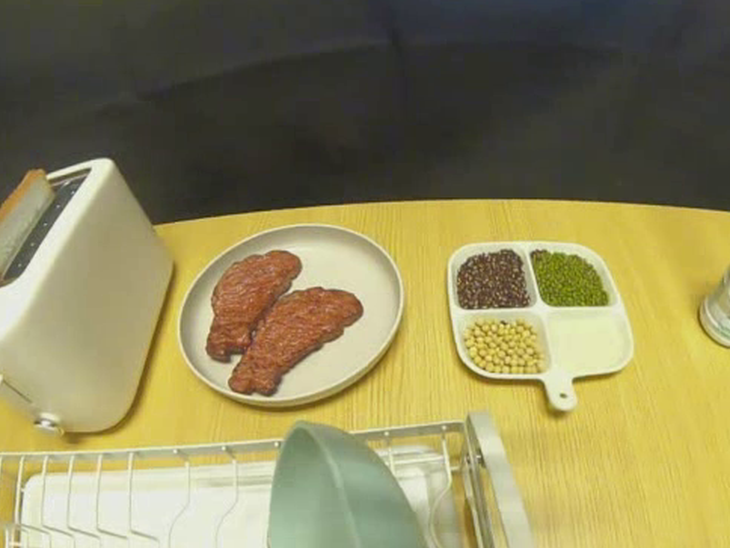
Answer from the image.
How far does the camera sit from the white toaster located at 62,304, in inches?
I'd say 12.5 in.
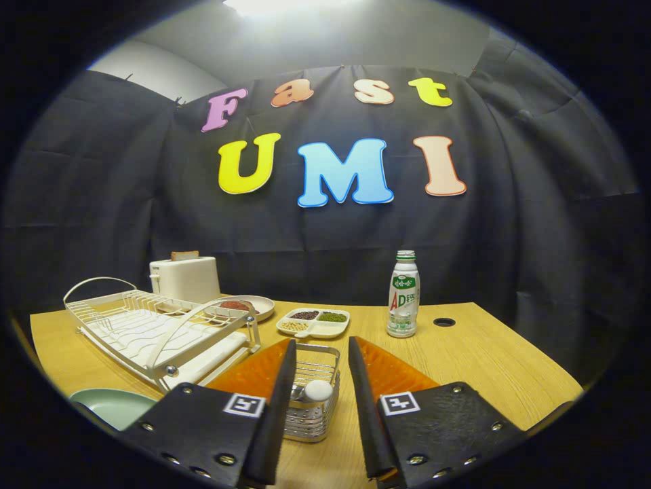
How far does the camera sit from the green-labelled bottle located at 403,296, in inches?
I'd say 15.6 in.
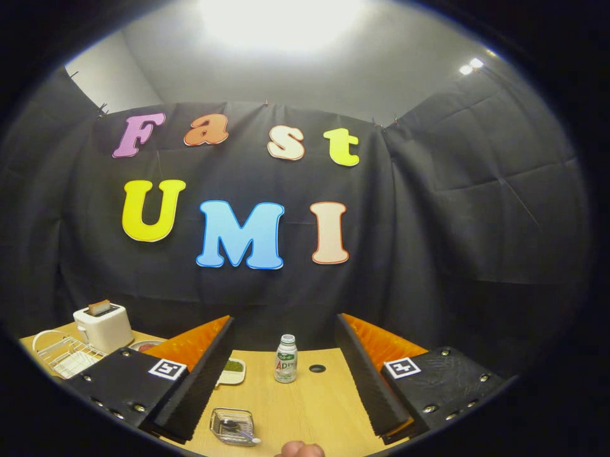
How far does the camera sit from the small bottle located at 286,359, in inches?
I'd say 16.9 in.
